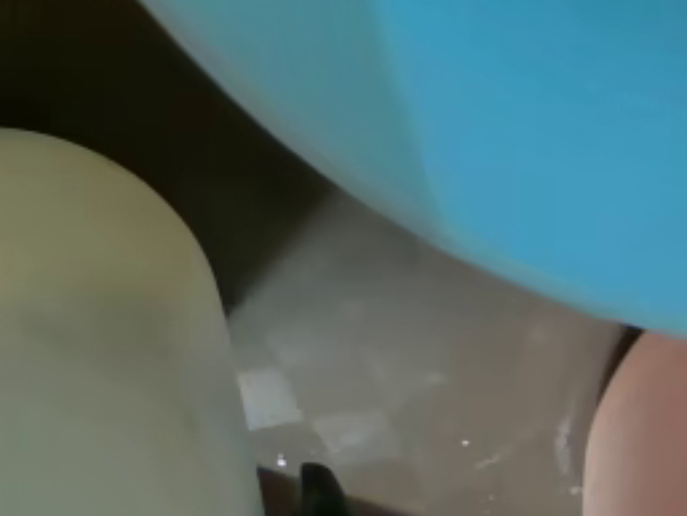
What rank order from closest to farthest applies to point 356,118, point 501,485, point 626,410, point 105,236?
point 356,118 → point 105,236 → point 626,410 → point 501,485

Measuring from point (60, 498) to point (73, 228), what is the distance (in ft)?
0.116

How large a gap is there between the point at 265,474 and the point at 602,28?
99mm

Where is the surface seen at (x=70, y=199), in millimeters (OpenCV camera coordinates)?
(-31, -7, 97)

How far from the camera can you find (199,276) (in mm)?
108

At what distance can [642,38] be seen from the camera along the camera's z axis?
0.075m

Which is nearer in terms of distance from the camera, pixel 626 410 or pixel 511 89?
pixel 511 89

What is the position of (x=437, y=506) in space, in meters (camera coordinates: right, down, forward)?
(0.016, 0.043, 0.156)

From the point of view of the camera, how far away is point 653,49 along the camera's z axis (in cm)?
7.5

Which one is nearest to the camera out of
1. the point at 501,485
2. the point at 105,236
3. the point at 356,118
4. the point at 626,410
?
the point at 356,118

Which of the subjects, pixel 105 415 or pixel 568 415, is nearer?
pixel 105 415

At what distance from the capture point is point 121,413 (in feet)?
0.253

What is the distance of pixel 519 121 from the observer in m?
0.067

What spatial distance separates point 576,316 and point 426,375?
0.93 inches

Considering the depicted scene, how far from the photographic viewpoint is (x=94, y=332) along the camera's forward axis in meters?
0.082

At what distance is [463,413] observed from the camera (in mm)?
141

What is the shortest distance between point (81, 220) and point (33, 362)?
2.4cm

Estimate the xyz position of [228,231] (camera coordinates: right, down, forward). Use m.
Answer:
(-0.016, -0.004, 0.117)

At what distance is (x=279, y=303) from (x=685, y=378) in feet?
0.174

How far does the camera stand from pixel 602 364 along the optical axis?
134mm

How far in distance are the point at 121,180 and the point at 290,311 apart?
0.034 m

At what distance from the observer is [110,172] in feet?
0.348

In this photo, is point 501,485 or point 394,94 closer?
point 394,94
